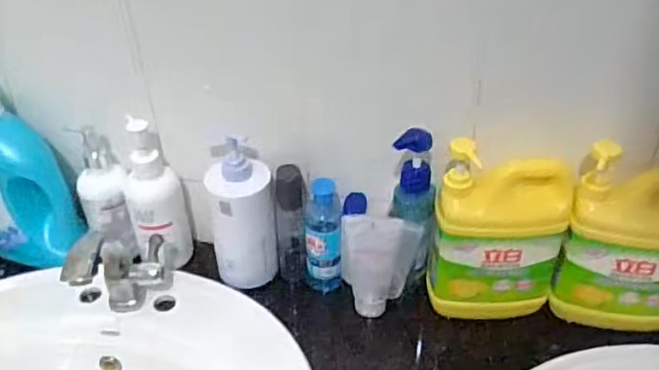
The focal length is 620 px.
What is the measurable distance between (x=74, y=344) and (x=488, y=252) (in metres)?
0.525

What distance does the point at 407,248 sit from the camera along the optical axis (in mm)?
727

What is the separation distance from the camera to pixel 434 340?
2.865 ft

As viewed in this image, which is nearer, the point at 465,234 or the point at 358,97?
the point at 465,234

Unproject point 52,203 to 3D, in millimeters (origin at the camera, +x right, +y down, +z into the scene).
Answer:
(-365, 24, 810)

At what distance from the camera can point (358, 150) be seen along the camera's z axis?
31.06 inches

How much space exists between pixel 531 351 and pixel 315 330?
305 mm

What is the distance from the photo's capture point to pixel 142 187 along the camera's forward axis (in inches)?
30.51

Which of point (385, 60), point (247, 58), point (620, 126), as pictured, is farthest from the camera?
point (247, 58)

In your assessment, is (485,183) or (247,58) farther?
(247,58)

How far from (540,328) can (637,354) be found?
0.154 m

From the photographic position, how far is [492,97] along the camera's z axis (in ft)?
2.252

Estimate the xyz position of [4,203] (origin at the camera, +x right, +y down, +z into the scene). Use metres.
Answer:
(-0.416, 0.023, 0.787)

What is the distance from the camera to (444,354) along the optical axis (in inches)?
34.26

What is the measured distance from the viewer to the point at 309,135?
2.696 ft

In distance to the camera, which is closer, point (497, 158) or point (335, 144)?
point (497, 158)

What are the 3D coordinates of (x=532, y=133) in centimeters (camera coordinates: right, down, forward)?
(22.7, -5.8, 69.0)

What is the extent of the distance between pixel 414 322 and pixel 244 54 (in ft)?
1.462

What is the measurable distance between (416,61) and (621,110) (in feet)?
0.760

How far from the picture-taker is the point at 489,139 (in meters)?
0.700

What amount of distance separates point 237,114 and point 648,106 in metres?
0.512

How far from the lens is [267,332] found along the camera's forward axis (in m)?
0.760

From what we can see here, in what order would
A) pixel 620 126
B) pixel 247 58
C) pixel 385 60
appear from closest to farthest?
pixel 620 126 → pixel 385 60 → pixel 247 58
